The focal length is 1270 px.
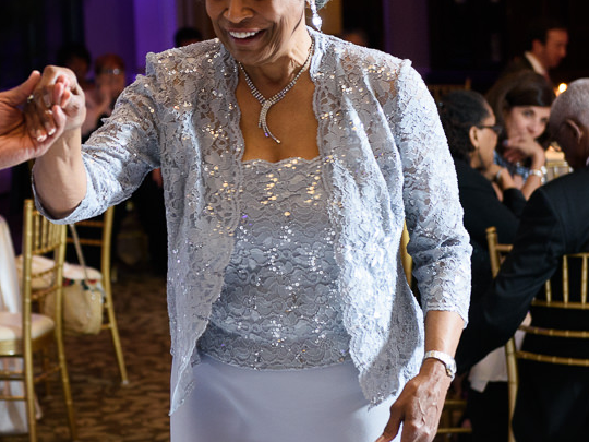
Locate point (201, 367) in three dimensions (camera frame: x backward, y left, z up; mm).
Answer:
(-2324, 170, -266)

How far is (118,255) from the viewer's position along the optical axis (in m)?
8.64

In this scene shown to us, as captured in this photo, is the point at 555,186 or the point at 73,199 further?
the point at 555,186

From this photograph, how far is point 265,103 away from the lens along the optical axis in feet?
7.79

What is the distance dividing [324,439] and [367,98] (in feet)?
2.02

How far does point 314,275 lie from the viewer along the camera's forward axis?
2.26 m

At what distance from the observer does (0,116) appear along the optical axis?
6.46 ft

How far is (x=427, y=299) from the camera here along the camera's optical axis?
91.1 inches

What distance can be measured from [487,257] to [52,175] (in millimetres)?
2373

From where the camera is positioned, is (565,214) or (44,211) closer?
(44,211)

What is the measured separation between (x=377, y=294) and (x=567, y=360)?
1672 mm

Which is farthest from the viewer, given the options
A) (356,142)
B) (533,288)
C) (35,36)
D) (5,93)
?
(35,36)

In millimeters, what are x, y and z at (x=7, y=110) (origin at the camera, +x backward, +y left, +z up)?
(-1982, 457, 175)

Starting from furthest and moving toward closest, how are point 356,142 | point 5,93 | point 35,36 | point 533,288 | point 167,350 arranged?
point 35,36 → point 167,350 → point 533,288 → point 356,142 → point 5,93

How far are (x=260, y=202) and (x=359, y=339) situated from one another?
0.30 meters

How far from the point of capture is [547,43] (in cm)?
804

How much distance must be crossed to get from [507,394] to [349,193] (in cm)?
212

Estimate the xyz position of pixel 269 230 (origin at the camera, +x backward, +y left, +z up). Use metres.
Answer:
(-2.26, 0.04, -0.02)

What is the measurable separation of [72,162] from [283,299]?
458 mm

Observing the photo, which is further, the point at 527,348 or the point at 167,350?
the point at 167,350

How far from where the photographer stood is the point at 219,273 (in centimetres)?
224

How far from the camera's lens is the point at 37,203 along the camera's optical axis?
215 centimetres

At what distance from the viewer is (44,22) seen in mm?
11741
